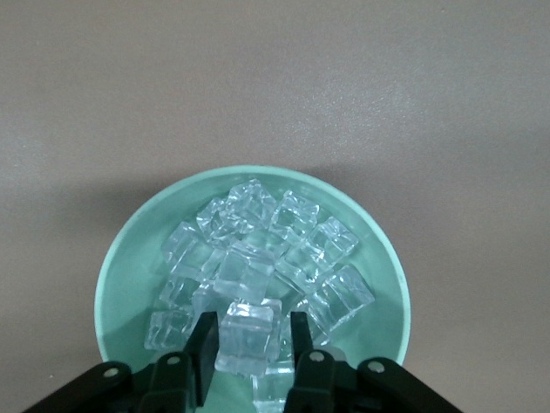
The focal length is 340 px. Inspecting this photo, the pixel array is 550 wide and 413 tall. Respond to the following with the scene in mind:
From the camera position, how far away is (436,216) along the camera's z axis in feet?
0.602

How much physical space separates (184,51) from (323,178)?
9.9cm

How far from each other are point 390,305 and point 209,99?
0.438 ft

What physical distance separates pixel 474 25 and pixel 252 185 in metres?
0.140

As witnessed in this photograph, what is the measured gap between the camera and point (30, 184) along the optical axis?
18.6cm

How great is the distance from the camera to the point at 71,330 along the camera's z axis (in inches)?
7.79

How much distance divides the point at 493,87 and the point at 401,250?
9.7 centimetres

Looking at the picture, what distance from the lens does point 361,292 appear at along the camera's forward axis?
155mm

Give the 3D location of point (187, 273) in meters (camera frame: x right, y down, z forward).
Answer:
(-0.043, 0.033, 0.165)

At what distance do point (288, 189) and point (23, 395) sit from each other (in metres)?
0.210

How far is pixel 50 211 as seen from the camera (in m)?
0.188

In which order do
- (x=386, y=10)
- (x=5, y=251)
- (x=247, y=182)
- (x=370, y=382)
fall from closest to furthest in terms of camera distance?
1. (x=370, y=382)
2. (x=247, y=182)
3. (x=386, y=10)
4. (x=5, y=251)

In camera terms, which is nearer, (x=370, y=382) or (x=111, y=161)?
(x=370, y=382)

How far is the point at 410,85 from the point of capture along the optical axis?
0.572 feet

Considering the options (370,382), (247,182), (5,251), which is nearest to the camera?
(370,382)

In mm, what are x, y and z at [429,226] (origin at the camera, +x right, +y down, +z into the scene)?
(85, 11, 184)

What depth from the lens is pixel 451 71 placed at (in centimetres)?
17.3

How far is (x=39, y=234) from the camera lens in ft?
0.624

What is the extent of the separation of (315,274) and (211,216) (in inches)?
2.26

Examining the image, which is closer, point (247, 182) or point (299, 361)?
point (299, 361)

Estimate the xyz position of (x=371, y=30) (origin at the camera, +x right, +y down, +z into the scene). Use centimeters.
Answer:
(4.9, -9.0, 17.1)

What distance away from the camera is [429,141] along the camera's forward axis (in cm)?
17.8

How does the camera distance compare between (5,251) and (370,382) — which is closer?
(370,382)
